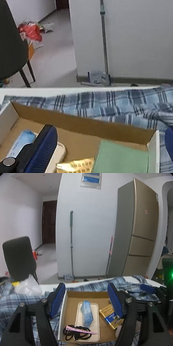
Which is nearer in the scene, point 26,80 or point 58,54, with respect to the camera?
point 26,80

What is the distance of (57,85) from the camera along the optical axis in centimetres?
159.7

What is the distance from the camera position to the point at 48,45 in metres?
2.327

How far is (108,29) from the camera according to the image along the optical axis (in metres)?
1.190

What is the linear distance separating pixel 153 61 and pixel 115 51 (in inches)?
12.30

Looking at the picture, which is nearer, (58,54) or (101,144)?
(101,144)

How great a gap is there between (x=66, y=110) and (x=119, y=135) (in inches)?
4.62

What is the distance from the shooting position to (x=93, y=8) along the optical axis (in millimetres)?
1114

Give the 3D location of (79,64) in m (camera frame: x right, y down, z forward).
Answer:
(-0.061, -0.184, 1.444)

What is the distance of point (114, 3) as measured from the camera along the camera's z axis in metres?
1.062

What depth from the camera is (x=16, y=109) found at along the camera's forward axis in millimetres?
279

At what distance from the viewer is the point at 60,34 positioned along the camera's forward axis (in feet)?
8.469

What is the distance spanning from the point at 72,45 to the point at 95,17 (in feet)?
3.623

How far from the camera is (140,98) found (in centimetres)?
31.0

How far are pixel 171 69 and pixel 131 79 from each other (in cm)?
35.2

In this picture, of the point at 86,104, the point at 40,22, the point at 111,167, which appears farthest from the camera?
the point at 40,22

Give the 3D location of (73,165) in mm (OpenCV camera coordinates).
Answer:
(-19, 100, 200)

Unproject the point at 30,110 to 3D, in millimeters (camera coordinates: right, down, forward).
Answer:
(-90, 38, 264)

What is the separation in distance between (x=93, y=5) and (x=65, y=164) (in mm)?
1120

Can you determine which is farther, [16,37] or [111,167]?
[16,37]

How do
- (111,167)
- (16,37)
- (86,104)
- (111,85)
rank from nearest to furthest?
(111,167)
(86,104)
(16,37)
(111,85)

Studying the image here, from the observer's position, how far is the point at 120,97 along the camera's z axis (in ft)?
1.034

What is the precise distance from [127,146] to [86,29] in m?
1.123
